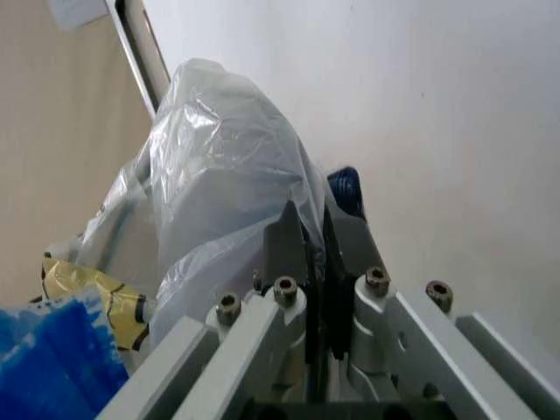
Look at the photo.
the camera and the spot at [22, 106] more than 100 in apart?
no
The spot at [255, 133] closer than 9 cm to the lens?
no
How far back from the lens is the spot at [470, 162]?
Maybe 37.2 cm.
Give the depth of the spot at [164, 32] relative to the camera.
Its depth is about 83.4 cm.
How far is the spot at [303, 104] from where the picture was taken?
It's 54.8 cm away.
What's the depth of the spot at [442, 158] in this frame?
Looks like 39.7 cm.
